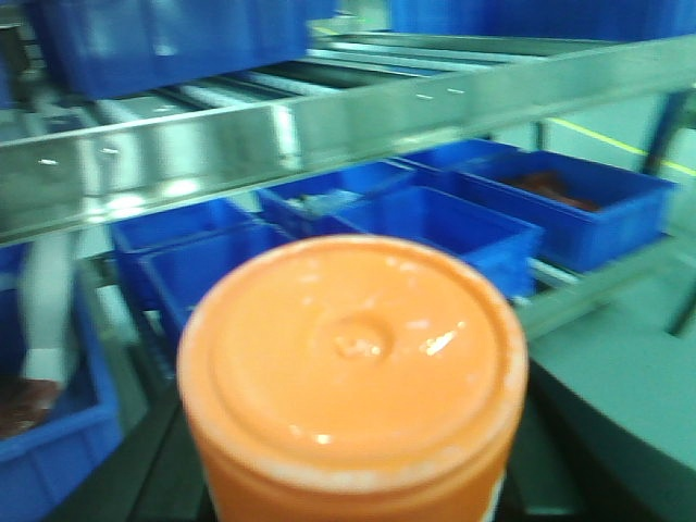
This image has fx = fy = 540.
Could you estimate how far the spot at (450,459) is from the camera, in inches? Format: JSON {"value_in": 2.8}
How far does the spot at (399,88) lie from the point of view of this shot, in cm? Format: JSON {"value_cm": 71.6}
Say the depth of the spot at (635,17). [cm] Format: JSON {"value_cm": 95.7}
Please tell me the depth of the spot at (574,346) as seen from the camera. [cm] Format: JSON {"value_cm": 183.0}
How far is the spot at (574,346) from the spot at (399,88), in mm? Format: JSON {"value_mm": 1430}
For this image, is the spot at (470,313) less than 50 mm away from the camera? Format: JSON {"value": false}
